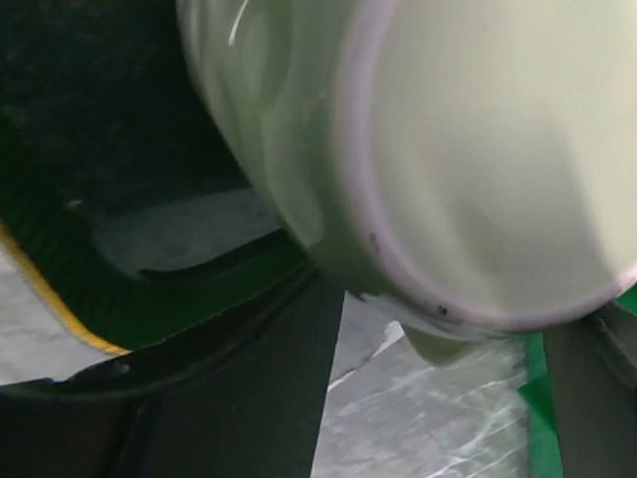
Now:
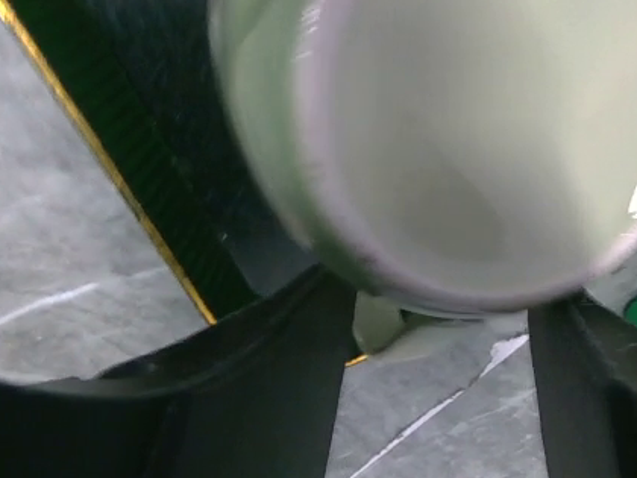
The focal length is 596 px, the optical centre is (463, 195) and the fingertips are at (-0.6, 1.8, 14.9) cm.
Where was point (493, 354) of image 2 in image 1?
[387, 334]
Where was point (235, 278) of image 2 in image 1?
[90, 252]
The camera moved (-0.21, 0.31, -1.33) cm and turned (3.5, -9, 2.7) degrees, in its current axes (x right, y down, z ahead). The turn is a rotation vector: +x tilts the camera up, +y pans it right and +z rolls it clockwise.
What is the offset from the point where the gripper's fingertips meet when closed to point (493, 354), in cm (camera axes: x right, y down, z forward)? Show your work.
Match in image 1: (387, 334)
Lens distortion: small
With the camera's turn undone = (387, 334) rotated by (-3.5, 9, -2.7) degrees = (488, 373)
Parallax in y = 373 − 354 = 19 px
Pixels from centre = 373 − 195 = 178 px
Depth = (focal length × move down − pixels from centre × move ahead) ÷ parallax = (596 × 0.31 − 178 × (-1.33)) ÷ 19 = (184.76 − (-236.74)) ÷ 19 = 421.5 ÷ 19 = 22.2 cm
Right of the camera = (x − centre x) × depth ÷ focal length = (493 − 463) × 22.2 ÷ 596 = 1.1 cm
Down from the camera = (y − centre y) × depth ÷ focal length = (354 − 195) × 22.2 ÷ 596 = 5.9 cm
Offset = (right, down, depth) − fingertips = (1.1, 5.9, 22.2) − (-0.6, 1.8, 14.9) = (1.7, 4.1, 7.3) cm
Between the fingers? no
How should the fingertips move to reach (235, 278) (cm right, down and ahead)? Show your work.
Match in image 1: (90, 252)
Lens distortion: small, but there's too little parallax to triangulate reliably
Depth by eye ≈ 16.9 cm
Right of the camera = (x − centre x) × depth ÷ focal length = (235 − 463) × 16.9 ÷ 596 = -6.5 cm
Down from the camera = (y − centre y) × depth ÷ focal length = (278 − 195) × 16.9 ÷ 596 = 2.4 cm
Offset = (right, down, depth) − fingertips = (-6.5, 2.4, 16.9) − (-0.6, 1.8, 14.9) = (-5.9, 0.6, 2.0) cm
Between the fingers? no
